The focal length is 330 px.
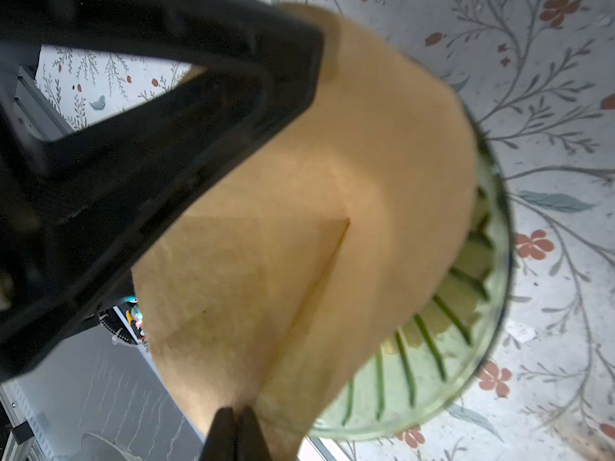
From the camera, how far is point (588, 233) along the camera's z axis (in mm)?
191

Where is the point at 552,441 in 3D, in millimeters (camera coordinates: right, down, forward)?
(127, 106, 207)

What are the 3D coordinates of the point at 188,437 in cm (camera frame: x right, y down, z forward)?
(-12.4, 20.3, 32.1)

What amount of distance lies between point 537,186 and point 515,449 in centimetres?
13.8

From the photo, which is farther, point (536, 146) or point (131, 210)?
point (536, 146)

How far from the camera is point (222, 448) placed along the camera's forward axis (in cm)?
7.2

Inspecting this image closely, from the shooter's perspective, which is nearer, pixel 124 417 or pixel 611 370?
pixel 611 370

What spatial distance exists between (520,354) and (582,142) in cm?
10.5

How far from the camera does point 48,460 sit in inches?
18.57

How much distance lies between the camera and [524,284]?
20.3 centimetres

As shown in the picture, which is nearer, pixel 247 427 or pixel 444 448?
pixel 247 427

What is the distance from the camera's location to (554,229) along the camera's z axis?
196mm

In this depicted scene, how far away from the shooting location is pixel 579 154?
18.9 centimetres

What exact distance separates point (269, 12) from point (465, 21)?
0.179 meters

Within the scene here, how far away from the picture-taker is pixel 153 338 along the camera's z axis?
0.335ft

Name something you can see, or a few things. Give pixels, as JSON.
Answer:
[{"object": "dripper", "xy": [443, 358]}, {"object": "coffee filter", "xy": [316, 180]}]

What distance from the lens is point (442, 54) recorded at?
20.2cm
